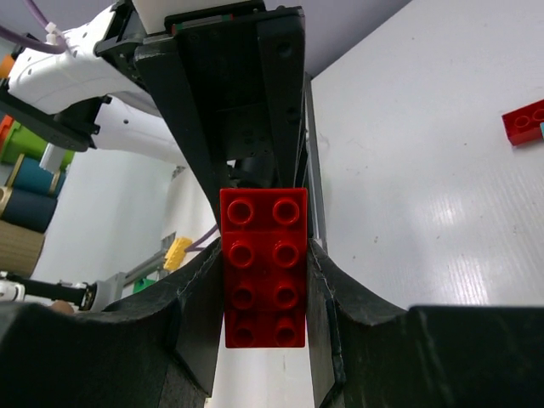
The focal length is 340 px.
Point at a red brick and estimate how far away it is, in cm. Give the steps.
Position in the image: (263, 267)
Opposite edges: (263, 189), (263, 347)
Apparent size = 347 - 189 = 158 px
Real size ~ 6.1 cm
Distance = focal length * real size / apparent size = 340 * 6.1 / 158 = 13.1 cm
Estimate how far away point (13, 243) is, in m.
1.95
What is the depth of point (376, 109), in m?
0.53
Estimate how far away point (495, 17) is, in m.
0.43
